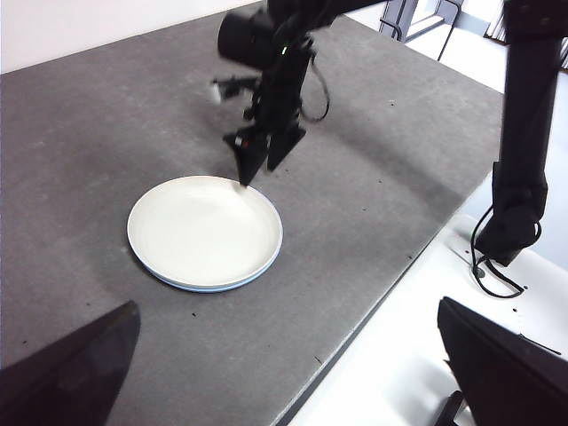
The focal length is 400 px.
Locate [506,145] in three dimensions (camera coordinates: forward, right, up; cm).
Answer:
(52.9, 28.2, 8.8)

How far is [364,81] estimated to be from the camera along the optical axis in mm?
934

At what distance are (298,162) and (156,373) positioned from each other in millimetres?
410

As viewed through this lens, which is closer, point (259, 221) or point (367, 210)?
point (259, 221)

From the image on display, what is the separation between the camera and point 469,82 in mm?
1005

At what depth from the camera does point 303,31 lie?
46.7cm

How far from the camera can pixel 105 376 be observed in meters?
0.10

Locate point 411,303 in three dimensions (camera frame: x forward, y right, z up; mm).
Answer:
(555, 166, -123)

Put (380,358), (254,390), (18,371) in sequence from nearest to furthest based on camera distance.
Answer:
(18,371)
(254,390)
(380,358)

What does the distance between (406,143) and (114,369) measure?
0.76 meters

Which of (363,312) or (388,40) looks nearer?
(363,312)

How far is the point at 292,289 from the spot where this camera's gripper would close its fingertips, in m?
0.42

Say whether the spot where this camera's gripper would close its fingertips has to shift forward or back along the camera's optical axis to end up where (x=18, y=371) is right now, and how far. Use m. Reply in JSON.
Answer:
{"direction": "back", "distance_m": 0.040}

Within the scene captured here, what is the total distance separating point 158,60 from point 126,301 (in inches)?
22.81

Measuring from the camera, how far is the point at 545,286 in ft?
1.99

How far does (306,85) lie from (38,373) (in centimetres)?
86.8

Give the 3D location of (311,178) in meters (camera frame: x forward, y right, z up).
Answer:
(0.687, 0.035, 0.059)

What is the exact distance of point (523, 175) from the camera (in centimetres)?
53.6

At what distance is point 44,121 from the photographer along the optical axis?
0.69 metres

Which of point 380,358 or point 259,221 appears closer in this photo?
point 380,358

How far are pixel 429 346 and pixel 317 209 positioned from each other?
0.25 meters

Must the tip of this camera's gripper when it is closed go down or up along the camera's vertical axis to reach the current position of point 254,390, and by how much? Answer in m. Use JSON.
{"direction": "down", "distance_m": 0.166}

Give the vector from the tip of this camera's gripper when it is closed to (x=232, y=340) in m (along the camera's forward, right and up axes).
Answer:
(0.357, -0.071, -0.122)

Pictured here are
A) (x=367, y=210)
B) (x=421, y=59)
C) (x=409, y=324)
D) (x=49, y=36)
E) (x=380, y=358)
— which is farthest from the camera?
(x=421, y=59)

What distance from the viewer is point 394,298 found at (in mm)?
556

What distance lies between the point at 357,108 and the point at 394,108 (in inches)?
3.41

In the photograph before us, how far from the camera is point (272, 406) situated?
17.20 inches
